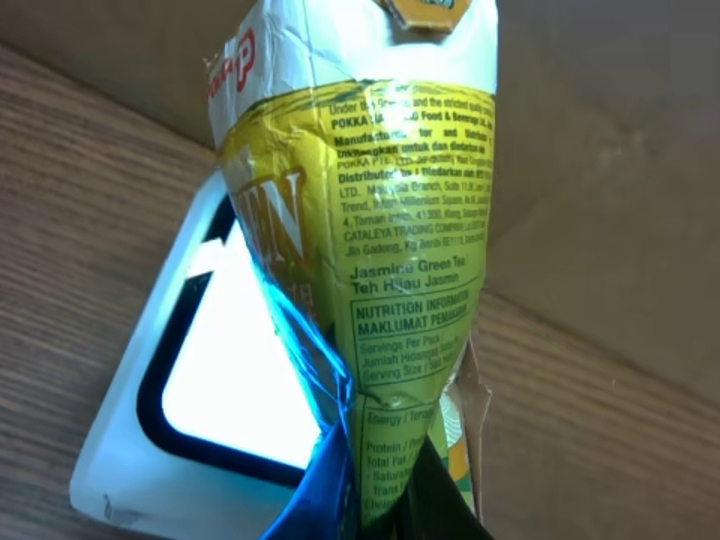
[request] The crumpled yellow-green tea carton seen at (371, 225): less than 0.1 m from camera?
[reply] yes
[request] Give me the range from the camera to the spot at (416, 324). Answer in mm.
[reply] Looks like 72 mm.
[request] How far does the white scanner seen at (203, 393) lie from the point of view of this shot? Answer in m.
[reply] 0.142 m from the camera.
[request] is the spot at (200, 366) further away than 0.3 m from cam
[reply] no
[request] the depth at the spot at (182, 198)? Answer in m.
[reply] It's roughly 0.235 m from the lens.
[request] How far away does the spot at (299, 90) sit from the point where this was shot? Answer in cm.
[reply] It's about 7.2 cm away.
